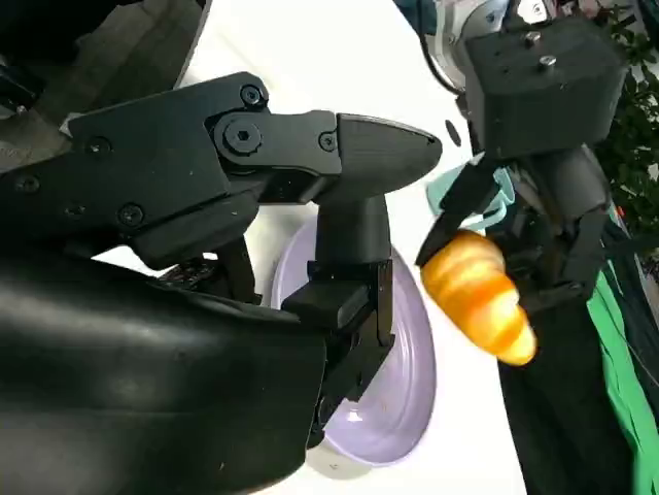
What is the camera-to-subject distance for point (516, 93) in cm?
15.6

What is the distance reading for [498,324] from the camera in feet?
0.636

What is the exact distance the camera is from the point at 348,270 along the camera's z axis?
12.1 cm
